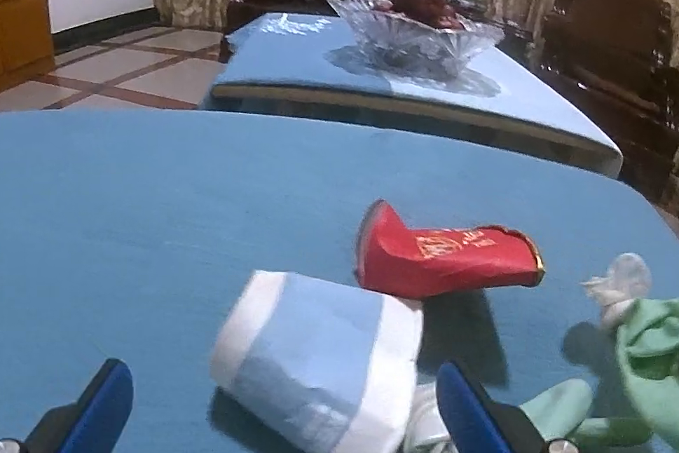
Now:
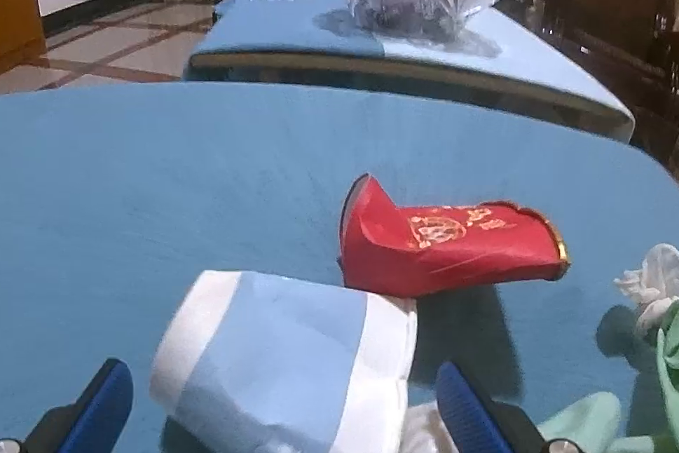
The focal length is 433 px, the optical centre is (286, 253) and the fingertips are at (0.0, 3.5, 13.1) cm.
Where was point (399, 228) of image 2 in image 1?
[409, 244]
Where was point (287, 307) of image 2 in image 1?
[322, 301]
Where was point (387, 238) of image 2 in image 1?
[400, 250]
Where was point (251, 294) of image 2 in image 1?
[294, 289]
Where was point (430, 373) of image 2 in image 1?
[433, 365]
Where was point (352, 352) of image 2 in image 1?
[372, 339]
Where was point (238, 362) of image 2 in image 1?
[286, 340]
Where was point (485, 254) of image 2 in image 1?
[477, 263]
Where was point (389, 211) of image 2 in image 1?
[401, 230]
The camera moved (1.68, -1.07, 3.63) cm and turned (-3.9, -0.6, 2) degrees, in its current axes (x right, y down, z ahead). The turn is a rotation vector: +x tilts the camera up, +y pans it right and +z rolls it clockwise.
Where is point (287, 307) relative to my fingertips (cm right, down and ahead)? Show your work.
Same point in image 1: (322, 301)
Lens distortion: small
With the camera's turn undone = (322, 301) rotated by (3.9, 0.6, -2) degrees = (328, 270)
Parallax in x = 328 - 287 = 41 px
Pixels from centre = 328 - 286 = 42 px
Depth = (focal length * move right - pixels from centre * move ahead) / parallax = (433 * 1.68 - 42 * 3.63) / 41 = (727.44 - 152.46) / 41 = 574.98 / 41 = 14.0 cm
Right of the camera = (x - centre x) * depth / focal length = (287 - 286) * 14.0 / 433 = 0.0 cm
Down from the camera = (y - centre y) * depth / focal length = (307 - 253) * 14.0 / 433 = 1.7 cm
From the fingertips = (right, down, depth) - fingertips = (0.0, 1.7, 14.0) - (0.0, 3.5, 13.1) = (0.0, -1.8, 0.9) cm
Between the fingers? maybe
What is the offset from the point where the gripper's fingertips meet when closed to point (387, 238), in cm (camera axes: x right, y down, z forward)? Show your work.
Same point in image 1: (400, 250)
Lens distortion: small
With the camera's turn undone = (400, 250) rotated by (3.9, 0.6, -2) degrees = (405, 216)
Parallax in y = 216 - 238 = -22 px
Pixels from centre = 216 - 253 = -37 px
Depth = (focal length * move down - pixels from centre * move ahead) / parallax = (433 * (-1.07) - (-37) * 3.63) / (-22) = (-463.31 - (-134.31)) / (-22) = -329 / (-22) = 15.0 cm
Right of the camera = (x - centre x) * depth / focal length = (387 - 286) * 15.0 / 433 = 3.5 cm
Down from the camera = (y - centre y) * depth / focal length = (238 - 253) * 15.0 / 433 = -0.5 cm
From the fingertips = (right, down, depth) - fingertips = (3.5, -0.5, 15.0) - (0.0, 3.5, 13.1) = (3.5, -4.0, 1.9) cm
Between the fingers? no
